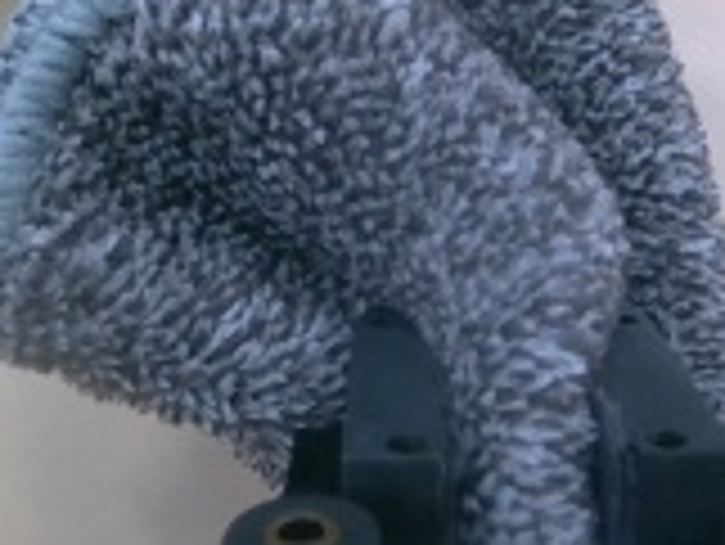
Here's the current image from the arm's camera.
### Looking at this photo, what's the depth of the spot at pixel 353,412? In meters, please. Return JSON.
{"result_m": 0.080}

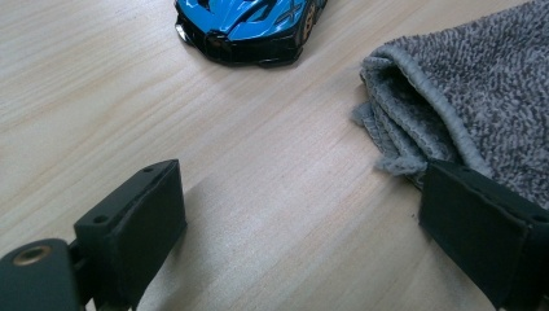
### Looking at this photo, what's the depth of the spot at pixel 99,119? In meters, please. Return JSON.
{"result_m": 0.124}

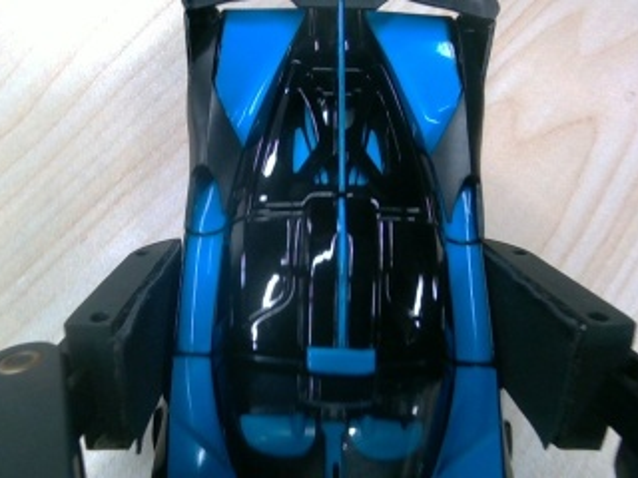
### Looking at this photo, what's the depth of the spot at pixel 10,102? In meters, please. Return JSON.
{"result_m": 0.119}

